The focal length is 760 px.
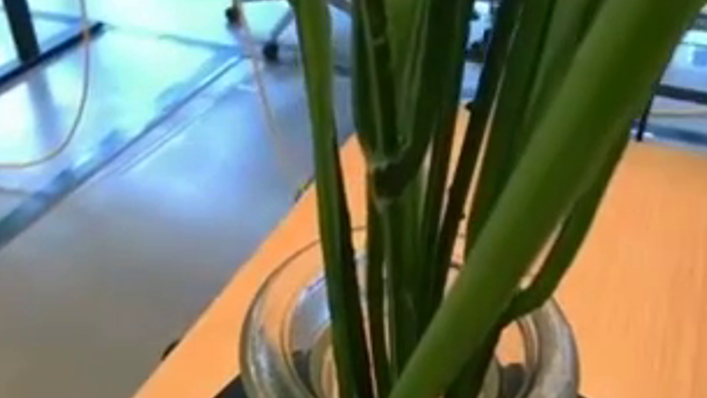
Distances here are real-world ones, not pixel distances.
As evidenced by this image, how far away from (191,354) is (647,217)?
0.676 feet

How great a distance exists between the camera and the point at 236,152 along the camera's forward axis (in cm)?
222.3

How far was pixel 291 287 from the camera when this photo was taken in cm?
9.2

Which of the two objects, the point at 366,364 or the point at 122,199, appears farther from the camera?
the point at 122,199

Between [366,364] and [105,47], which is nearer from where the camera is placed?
[366,364]

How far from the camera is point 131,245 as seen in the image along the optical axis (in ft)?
6.097

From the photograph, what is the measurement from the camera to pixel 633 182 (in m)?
0.361

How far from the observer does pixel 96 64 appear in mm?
2675

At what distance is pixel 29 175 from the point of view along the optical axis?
82.64 inches

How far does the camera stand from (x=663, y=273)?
1.011 feet

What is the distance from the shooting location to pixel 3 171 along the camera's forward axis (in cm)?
211.8

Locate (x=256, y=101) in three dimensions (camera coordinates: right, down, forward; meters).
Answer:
(-0.321, -0.317, 2.475)

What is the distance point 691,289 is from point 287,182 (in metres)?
1.826

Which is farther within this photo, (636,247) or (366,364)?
(636,247)

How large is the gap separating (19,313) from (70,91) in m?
1.062

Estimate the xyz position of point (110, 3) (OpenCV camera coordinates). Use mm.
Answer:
(-1007, -803, 3090)

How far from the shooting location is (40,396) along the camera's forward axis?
146.5 centimetres

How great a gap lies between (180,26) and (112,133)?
78.0 cm

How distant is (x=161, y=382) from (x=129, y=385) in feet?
4.414

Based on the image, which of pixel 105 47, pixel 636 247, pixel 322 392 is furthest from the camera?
pixel 105 47

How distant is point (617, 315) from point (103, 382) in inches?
55.11

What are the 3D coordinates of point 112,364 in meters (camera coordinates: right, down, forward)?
(-0.511, 0.349, 1.541)

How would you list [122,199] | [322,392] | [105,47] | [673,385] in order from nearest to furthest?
[322,392]
[673,385]
[122,199]
[105,47]
